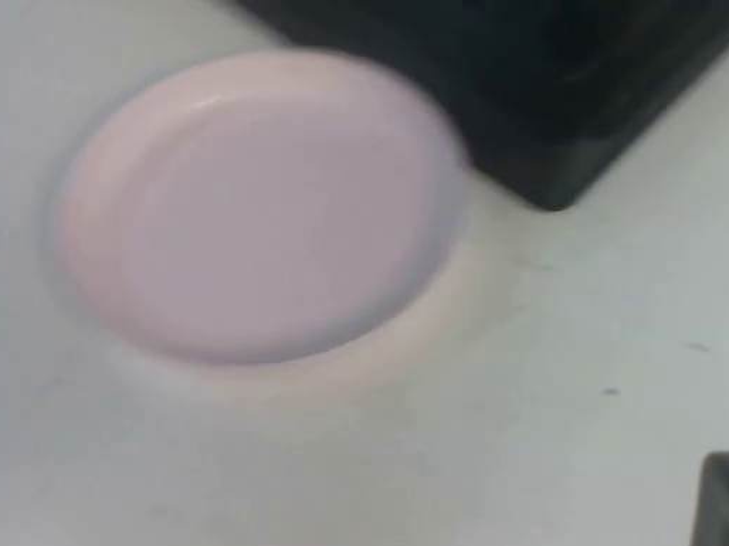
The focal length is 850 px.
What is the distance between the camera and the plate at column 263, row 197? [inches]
~16.8 in
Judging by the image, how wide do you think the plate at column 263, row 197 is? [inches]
~7.7 in
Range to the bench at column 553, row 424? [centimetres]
~36.5 cm
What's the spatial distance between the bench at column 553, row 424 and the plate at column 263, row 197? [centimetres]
~18.4 cm
